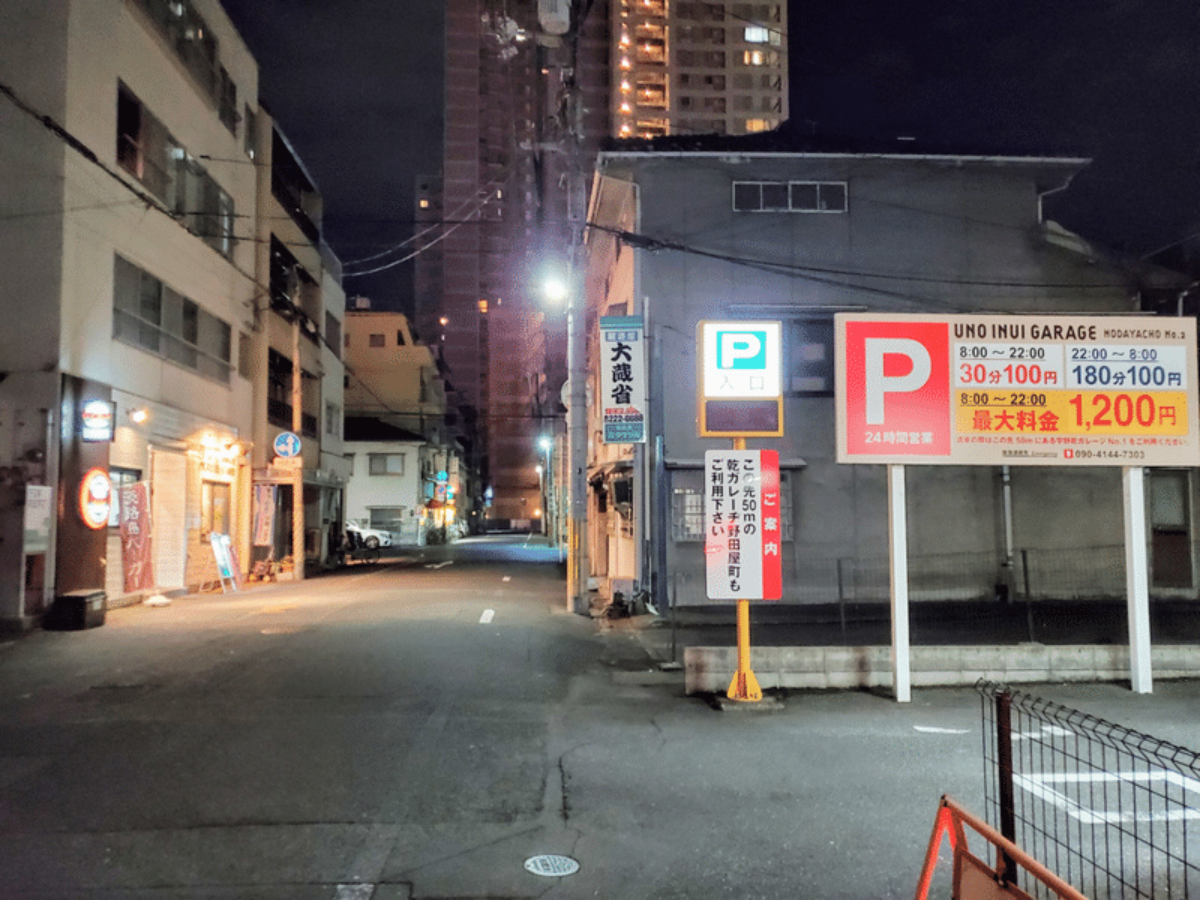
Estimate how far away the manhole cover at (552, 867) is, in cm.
526.6
